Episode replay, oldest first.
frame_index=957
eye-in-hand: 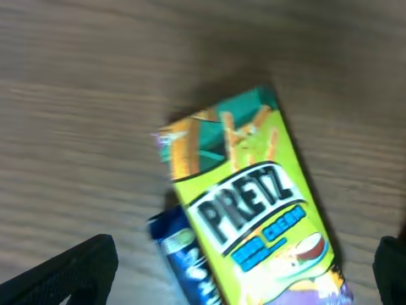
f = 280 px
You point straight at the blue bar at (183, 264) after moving 3.8 centimetres left and 7.1 centimetres down.
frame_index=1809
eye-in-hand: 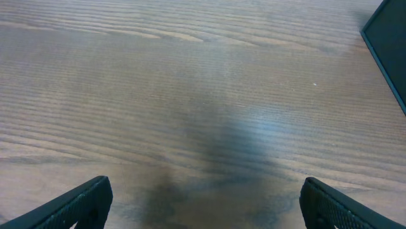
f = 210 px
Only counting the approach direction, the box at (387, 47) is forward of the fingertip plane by 19.5 centimetres.
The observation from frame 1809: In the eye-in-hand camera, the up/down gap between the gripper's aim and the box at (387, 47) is 3.6 centimetres up.
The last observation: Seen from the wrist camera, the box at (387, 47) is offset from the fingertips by 22.9 centimetres right.
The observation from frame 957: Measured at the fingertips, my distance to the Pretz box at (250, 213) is 7.3 centimetres.
